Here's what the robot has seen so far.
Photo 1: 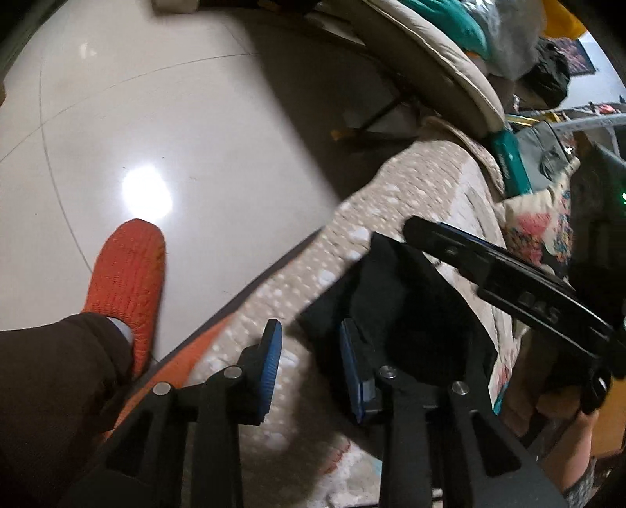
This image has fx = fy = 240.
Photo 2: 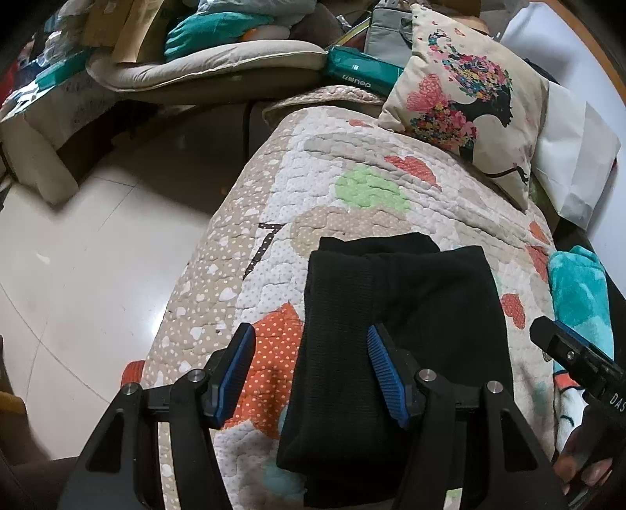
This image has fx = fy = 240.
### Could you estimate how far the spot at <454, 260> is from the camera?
The estimated depth of the spot at <454, 260> from the camera is 159 mm.

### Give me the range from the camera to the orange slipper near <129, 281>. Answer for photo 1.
The camera is separated from the orange slipper near <129, 281> by 251 mm.

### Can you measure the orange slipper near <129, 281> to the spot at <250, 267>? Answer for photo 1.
Measured in 3D, the distance from the orange slipper near <129, 281> to the spot at <250, 267> is 248 mm.

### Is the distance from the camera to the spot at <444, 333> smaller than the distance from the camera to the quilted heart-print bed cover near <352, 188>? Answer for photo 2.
Yep.

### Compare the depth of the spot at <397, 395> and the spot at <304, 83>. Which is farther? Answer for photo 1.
Given the spot at <397, 395> and the spot at <304, 83>, the farther one from the lens is the spot at <304, 83>.

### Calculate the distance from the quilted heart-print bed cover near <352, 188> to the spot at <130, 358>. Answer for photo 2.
The quilted heart-print bed cover near <352, 188> and the spot at <130, 358> sit about 560 mm from each other.

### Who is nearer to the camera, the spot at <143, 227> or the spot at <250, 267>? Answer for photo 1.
Depth-wise, of the spot at <143, 227> and the spot at <250, 267>, the nearer is the spot at <143, 227>.

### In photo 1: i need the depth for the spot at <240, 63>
Looking through the camera, the spot at <240, 63> is about 482 mm away.

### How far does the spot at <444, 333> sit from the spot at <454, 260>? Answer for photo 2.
The distance from the spot at <454, 260> to the spot at <444, 333> is 58 mm.

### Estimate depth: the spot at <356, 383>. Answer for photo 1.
The scene depth at the spot at <356, 383> is 75 mm.

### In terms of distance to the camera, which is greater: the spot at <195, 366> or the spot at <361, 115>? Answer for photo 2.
Between the spot at <195, 366> and the spot at <361, 115>, the one lying at greater depth is the spot at <361, 115>.

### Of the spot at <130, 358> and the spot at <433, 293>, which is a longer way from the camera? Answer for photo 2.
Out of the spot at <130, 358> and the spot at <433, 293>, the one further from the camera is the spot at <130, 358>.

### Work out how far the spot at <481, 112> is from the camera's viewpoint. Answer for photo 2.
As far as I can tell, the spot at <481, 112> is 299 mm from the camera.

